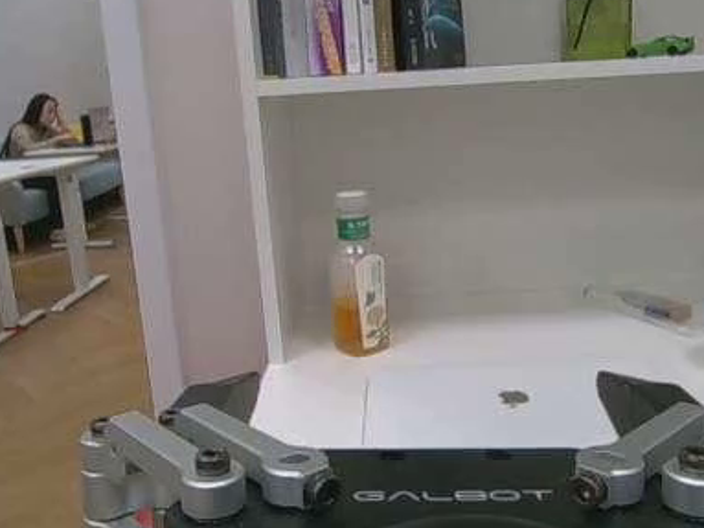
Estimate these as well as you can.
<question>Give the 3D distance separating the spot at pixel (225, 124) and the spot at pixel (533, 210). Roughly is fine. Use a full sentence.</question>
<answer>Measured in 3D, the distance from the spot at pixel (225, 124) to the spot at pixel (533, 210) is 454 mm.</answer>
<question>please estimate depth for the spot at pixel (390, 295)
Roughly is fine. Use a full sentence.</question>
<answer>The spot at pixel (390, 295) is at a depth of 1063 mm.</answer>
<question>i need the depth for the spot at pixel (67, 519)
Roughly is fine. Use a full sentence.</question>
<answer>The camera is separated from the spot at pixel (67, 519) by 1871 mm.</answer>
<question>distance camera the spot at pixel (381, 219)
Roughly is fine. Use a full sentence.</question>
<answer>The spot at pixel (381, 219) is at a depth of 1037 mm.</answer>
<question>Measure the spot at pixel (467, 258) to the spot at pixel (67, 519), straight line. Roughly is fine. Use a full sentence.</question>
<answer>Taking depth into account, the spot at pixel (467, 258) and the spot at pixel (67, 519) are 1359 mm apart.</answer>
